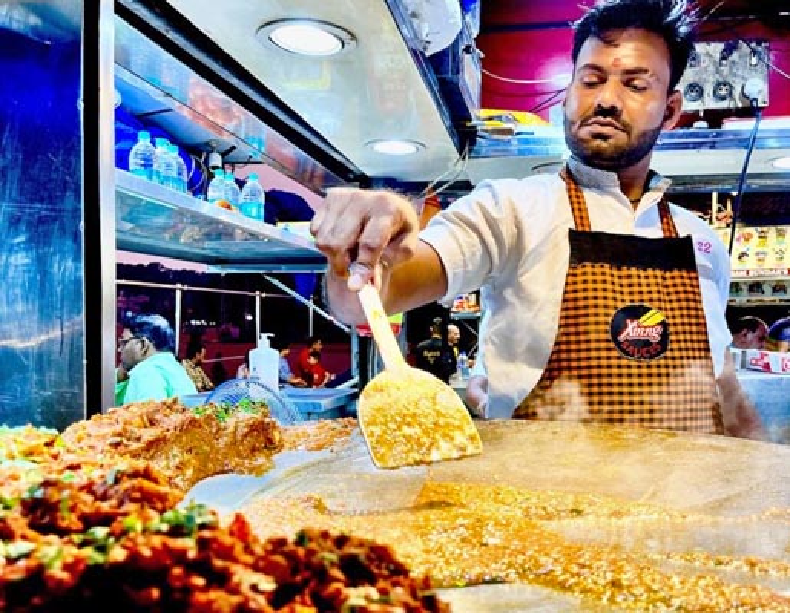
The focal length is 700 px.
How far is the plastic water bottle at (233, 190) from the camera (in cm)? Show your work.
Edge pixels: (231, 172), (234, 208)
True size ≈ 16.7 cm
Size in pixels = sqrt((234 - 231)^2 + (208 - 172)^2) = 36 px
Distance from the camera = focal length * true size / size in pixels = 700 * 16.7 / 36 = 324.7 cm
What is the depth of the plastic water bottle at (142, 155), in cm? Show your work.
Edge pixels: (143, 130), (143, 177)
True size ≈ 16.6 cm
Size in pixels = 177 - 130 = 47 px
Distance from the camera = focal length * true size / size in pixels = 700 * 16.6 / 47 = 247.2 cm
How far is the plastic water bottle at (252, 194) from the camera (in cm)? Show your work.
Edge pixels: (254, 172), (252, 218)
True size ≈ 22.1 cm
Size in pixels = sqrt((254 - 252)^2 + (218 - 172)^2) = 46 px
Distance from the camera = focal length * true size / size in pixels = 700 * 22.1 / 46 = 336.3 cm
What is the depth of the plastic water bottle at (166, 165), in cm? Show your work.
Edge pixels: (165, 138), (166, 186)
True size ≈ 17.6 cm
Size in pixels = sqrt((166 - 165)^2 + (186 - 138)^2) = 48 px
Distance from the camera = focal length * true size / size in pixels = 700 * 17.6 / 48 = 256.7 cm
